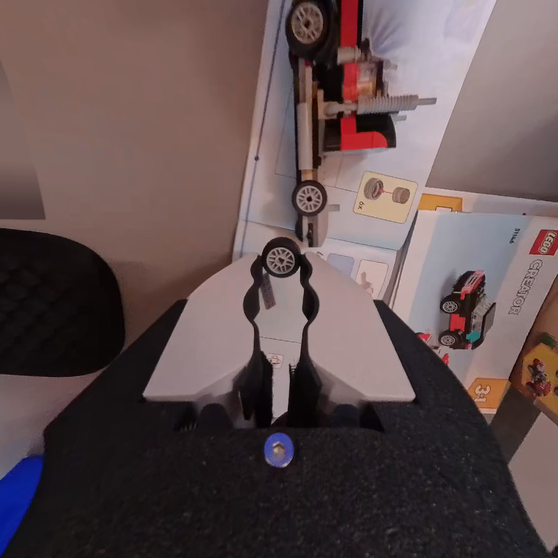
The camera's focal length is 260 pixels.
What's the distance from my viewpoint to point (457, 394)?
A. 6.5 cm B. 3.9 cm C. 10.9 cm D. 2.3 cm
A
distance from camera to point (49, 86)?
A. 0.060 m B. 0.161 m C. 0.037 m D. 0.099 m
B
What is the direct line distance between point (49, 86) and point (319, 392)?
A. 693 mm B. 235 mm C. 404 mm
B
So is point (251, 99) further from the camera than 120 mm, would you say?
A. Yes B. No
A
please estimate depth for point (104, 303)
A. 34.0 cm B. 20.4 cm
B
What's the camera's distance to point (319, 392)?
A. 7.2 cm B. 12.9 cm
A
